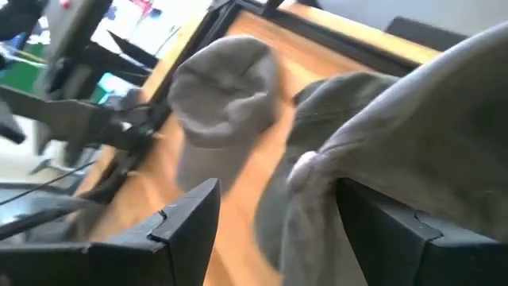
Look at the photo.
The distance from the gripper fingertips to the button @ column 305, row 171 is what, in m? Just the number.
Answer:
0.015
